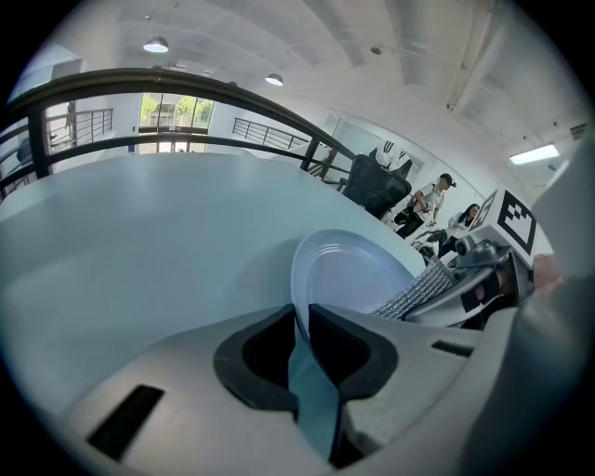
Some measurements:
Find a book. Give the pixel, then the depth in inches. I don't see any book in this image.
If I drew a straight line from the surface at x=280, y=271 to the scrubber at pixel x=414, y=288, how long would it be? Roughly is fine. 6 in.
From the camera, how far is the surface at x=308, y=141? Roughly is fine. 160 in.
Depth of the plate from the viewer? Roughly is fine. 8 in.
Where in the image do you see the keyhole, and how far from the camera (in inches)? I can't find the keyhole in this picture.
